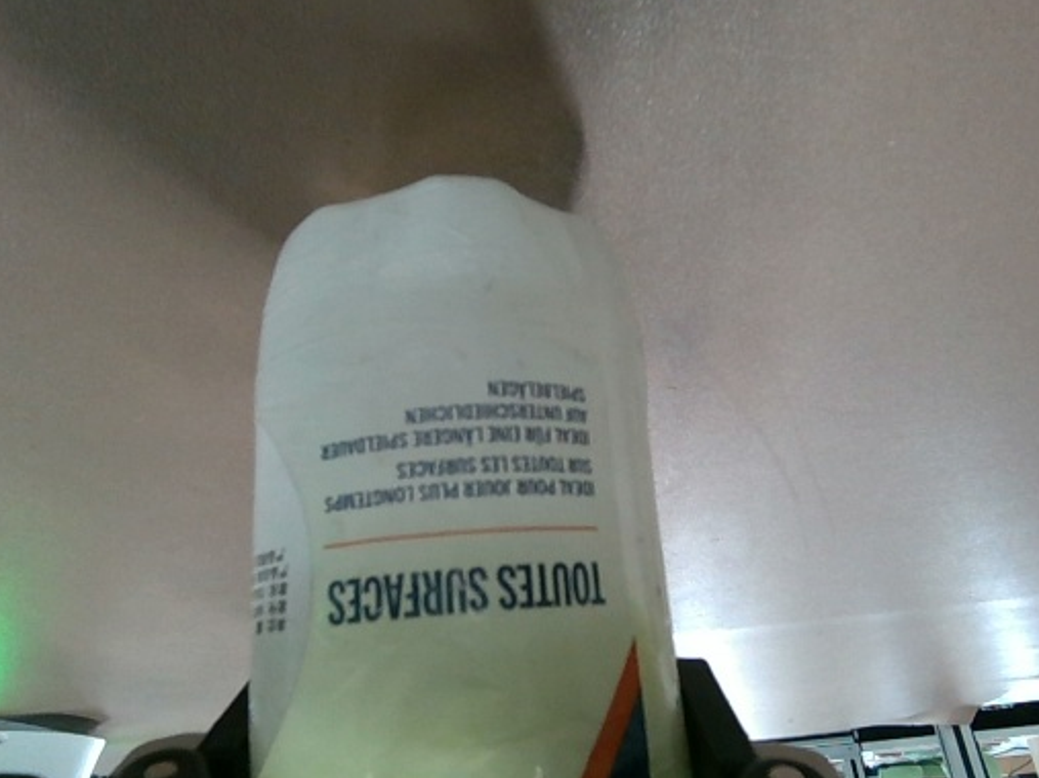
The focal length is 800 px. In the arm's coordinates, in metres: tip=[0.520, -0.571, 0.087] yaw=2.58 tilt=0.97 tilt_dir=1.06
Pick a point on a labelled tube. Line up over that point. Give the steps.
Labelled tube: at (451, 586)
Spot straight below the gripper: (467, 326)
Offset right in the picture ≈ -0.001 m
Offset up in the picture ≈ 0.063 m (measured in the arm's xy plane; from this camera angle, the point appears below the landing spot)
Picture right, in the arm's axes = (cos(yaw), sin(yaw)) = (cos(2.58), sin(2.58)) = (-0.846, 0.533)
Picture up, in the arm's axes = (-sin(yaw), cos(yaw)) = (-0.533, -0.846)
Move = offset right × picture right + offset up × picture up = -0.001 × (-0.846, 0.533) + 0.063 × (-0.533, -0.846) = (-0.033, -0.054) m
New position = tip + move = (0.520, -0.571) + (-0.033, -0.054) = (0.487, -0.625) m
Length of the move = √((-0.033)² + (-0.054)²) = 0.063 m
Lined up before the move (within 0.02 m)? 0.063 ≥ 0.02, so no
